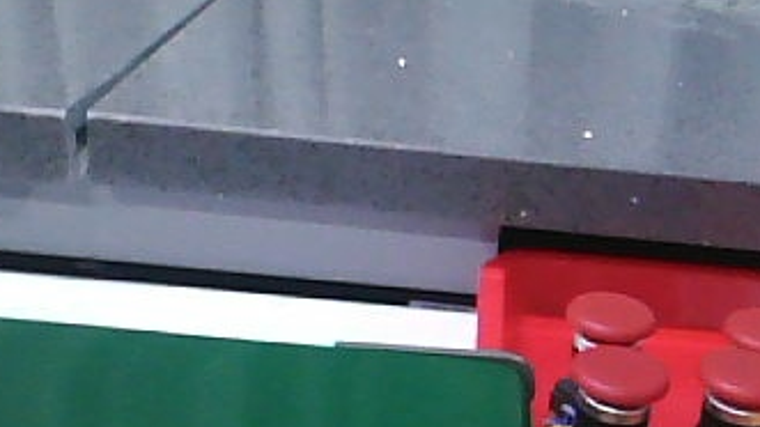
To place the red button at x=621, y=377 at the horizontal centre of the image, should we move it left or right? left
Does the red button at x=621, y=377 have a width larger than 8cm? no
